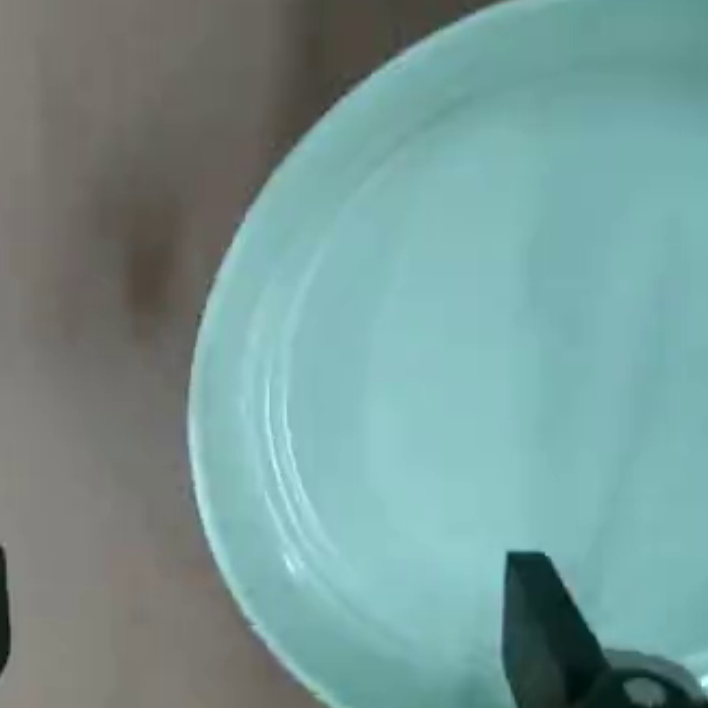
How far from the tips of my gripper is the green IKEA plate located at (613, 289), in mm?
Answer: 111 mm in a straight line.
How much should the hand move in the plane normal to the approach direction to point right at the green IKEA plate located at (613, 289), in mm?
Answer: It's 83 mm right and 44 mm up in the gripper's frame.
